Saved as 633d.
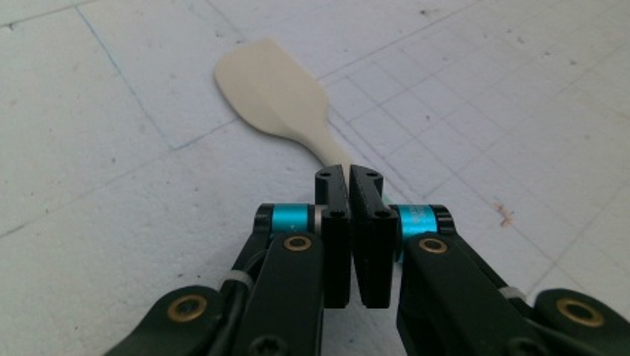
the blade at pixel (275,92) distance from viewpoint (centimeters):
15.5
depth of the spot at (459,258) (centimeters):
6.5
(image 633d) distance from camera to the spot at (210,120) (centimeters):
14.3
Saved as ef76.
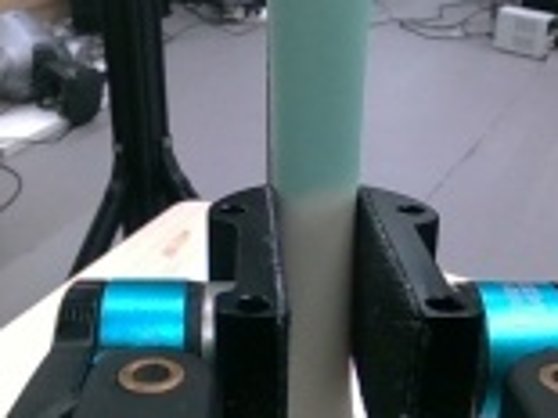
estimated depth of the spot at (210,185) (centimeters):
221.1
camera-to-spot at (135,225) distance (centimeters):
152.5
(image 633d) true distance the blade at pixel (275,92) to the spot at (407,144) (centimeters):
6.7
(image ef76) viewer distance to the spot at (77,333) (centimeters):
8.0
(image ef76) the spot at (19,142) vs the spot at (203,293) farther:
spot at (19,142)
